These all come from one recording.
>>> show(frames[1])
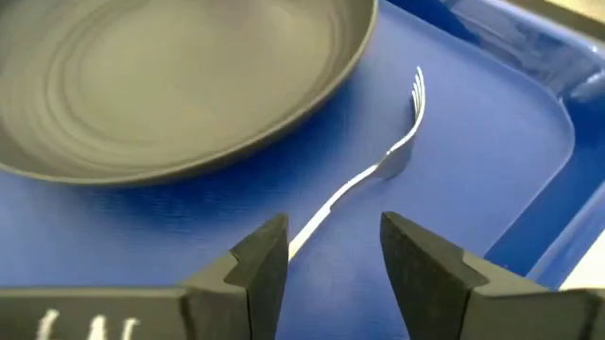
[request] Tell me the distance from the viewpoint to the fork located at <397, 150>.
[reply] ~0.158 m.
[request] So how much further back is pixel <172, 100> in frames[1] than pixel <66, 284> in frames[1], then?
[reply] ~0.050 m.
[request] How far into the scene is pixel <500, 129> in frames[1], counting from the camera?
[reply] ~0.172 m.
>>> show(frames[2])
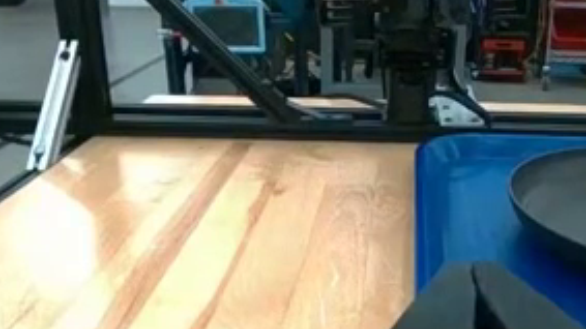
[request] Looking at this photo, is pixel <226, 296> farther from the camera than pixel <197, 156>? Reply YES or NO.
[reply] NO.
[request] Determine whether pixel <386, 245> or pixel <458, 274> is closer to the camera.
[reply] Pixel <458, 274>.
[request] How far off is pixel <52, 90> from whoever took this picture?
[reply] ~0.748 m.
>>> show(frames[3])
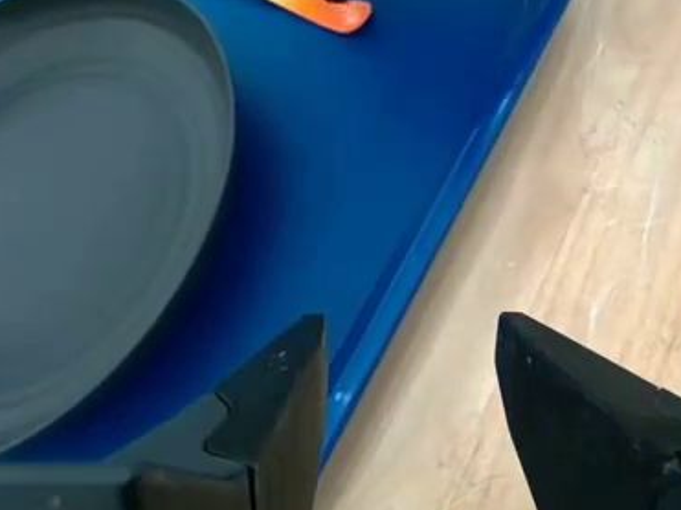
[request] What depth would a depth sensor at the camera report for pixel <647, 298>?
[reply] ~0.207 m.
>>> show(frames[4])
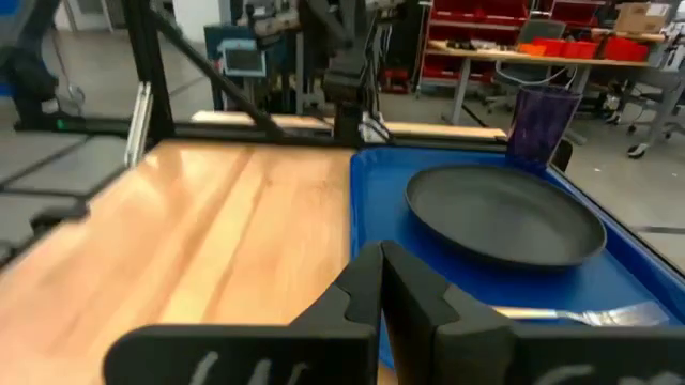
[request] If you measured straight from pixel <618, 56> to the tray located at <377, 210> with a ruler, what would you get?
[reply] ~3.786 m.
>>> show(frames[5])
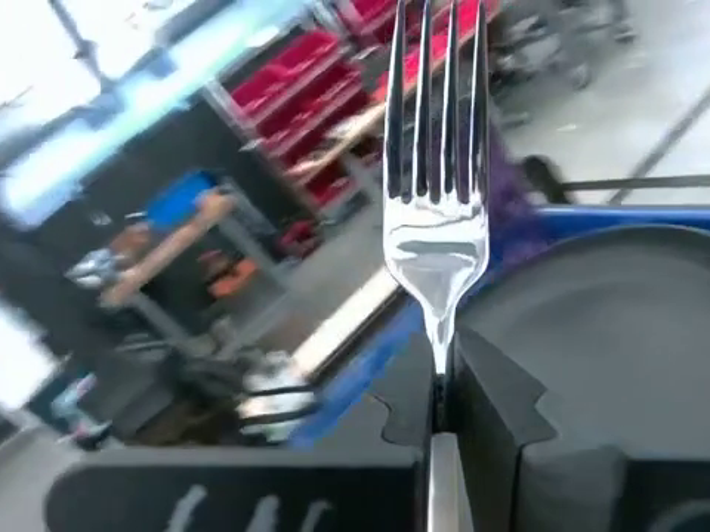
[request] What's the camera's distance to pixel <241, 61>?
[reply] ~3.799 m.
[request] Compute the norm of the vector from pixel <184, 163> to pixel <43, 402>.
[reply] ~2.074 m.
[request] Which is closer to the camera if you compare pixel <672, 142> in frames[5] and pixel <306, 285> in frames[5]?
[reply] Pixel <672, 142> in frames[5].
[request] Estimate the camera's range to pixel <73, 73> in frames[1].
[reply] ~0.202 m.
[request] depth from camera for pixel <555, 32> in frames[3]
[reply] ~0.266 m.
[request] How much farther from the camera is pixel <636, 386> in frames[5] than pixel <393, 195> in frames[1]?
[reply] 0.115 m.
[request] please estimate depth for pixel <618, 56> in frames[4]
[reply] ~3.108 m.
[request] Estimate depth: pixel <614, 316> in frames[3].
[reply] ~0.208 m.
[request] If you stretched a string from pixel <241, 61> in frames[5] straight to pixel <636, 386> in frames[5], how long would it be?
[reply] ~4.039 m.
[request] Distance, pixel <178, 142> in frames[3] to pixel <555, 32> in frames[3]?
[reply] ~0.184 m.
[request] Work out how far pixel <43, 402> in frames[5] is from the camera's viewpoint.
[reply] ~2.192 m.
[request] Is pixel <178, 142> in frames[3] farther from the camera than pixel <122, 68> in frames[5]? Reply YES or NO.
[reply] NO.
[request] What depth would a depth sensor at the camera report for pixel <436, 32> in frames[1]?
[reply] ~0.215 m.
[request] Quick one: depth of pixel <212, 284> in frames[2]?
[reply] ~0.476 m.
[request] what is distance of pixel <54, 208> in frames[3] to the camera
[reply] ~0.308 m.
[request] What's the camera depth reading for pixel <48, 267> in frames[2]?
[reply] ~0.507 m.
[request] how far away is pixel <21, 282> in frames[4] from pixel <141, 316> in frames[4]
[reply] ~0.138 m.
